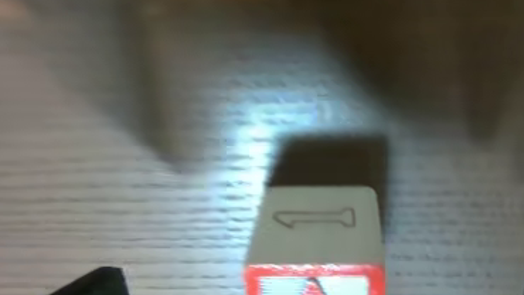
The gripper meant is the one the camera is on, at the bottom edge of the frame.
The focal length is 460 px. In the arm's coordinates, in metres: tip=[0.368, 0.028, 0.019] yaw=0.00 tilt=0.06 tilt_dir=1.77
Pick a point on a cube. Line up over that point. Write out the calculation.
Cube: pixel (313, 285)
Where the gripper would land: (316, 292)
Error right in the picture ≈ -0.001 m
Error up in the picture ≈ 0.003 m
Picture right, in the arm's axes = (cos(yaw), sin(yaw)) = (cos(0.00), sin(0.00)) = (1.000, 0.000)
Picture up, in the arm's axes = (-sin(yaw), cos(yaw)) = (0.000, 1.000)
Move = error right · picture right + error up · picture up = -0.001 · (1.000, 0.000) + 0.003 · (0.000, 1.000) = (-0.001, 0.003) m
New position = tip + move = (0.368, 0.028) + (-0.001, 0.003) = (0.367, 0.031) m
Distance to move = √((-0.001)² + 0.003²) = 0.003 m
Lined up to begin with (within 0.02 m)? 0.003 < 0.02, so yes
